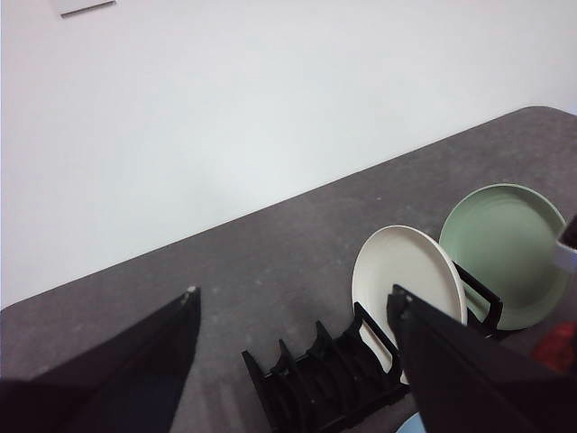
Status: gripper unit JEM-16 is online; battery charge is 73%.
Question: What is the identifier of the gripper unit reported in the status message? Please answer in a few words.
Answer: JEM-16

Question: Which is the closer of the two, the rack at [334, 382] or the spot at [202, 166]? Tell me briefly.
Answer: The rack at [334, 382] is nearer.

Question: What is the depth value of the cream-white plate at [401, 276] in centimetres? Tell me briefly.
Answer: I'd say 55.6 cm.

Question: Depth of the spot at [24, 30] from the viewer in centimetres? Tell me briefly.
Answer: That's 61.9 cm.

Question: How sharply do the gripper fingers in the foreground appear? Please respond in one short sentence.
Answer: The gripper fingers appear dark and blurred.

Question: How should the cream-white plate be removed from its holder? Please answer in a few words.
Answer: Grip the rim and lift gently.

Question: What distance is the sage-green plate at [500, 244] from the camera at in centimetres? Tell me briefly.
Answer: That's 59.1 cm.

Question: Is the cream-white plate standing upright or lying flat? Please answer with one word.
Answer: Upright

